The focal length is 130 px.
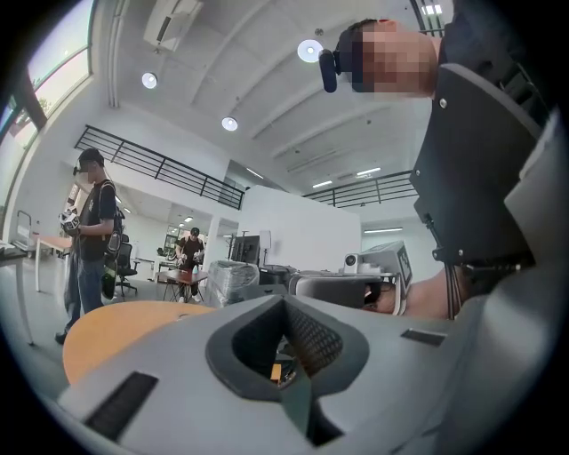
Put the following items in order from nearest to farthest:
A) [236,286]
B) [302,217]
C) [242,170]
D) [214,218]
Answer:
[236,286]
[302,217]
[214,218]
[242,170]

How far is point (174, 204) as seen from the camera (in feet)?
16.620

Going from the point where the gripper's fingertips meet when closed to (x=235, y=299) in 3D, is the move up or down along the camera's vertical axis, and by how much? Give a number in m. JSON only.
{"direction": "down", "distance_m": 1.110}

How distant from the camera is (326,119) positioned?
17.753 feet

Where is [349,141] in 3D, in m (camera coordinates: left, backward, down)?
(-3.601, -6.279, -4.553)

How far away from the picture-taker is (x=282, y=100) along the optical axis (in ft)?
15.621

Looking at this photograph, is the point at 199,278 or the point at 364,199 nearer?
the point at 199,278

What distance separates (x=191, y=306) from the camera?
110.2 centimetres

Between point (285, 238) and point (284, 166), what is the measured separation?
265.84 inches

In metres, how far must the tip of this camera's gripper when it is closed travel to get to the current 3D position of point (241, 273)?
2.179

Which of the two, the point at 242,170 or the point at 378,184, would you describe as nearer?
the point at 378,184

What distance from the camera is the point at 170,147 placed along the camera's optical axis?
14.160 ft

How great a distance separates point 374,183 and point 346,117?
3346mm

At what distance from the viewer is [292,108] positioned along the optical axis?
5.126 m

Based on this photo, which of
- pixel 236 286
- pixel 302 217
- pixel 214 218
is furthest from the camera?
pixel 214 218

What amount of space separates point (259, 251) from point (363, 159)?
26.727 ft

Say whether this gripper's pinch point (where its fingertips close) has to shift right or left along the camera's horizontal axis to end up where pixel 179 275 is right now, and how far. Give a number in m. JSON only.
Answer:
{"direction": "left", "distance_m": 2.095}

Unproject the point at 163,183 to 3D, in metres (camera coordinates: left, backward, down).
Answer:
(4.810, -4.142, -1.625)

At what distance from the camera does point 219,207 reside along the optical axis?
19.368ft

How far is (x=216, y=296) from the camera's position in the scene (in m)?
1.863

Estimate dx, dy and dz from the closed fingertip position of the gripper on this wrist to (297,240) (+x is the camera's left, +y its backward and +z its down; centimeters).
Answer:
(-37.9, -382.2, 42.3)

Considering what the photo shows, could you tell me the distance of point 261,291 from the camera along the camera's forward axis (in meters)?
1.573

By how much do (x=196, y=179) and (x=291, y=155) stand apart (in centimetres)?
573.6

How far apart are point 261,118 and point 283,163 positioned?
3587 mm

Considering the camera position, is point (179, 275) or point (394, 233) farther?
point (394, 233)

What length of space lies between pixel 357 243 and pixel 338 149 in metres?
6.529

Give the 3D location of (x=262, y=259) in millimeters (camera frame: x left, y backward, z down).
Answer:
(676, -4096, 1090)
